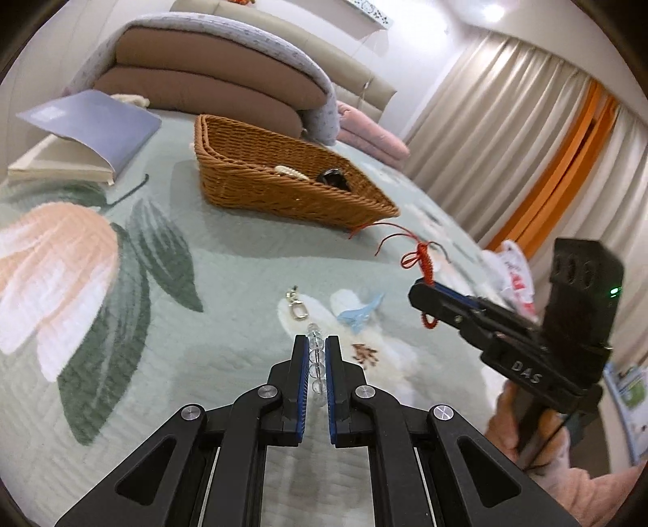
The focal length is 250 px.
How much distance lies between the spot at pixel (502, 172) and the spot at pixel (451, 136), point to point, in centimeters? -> 59.1 centimeters.
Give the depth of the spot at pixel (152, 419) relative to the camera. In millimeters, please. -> 92 millimeters.
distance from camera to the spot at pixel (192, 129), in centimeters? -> 39.1 centimeters.
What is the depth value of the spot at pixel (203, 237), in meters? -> 0.203 meters.
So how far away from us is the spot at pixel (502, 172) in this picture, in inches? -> 55.9 inches.
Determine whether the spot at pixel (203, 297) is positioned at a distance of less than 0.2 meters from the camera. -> Yes.
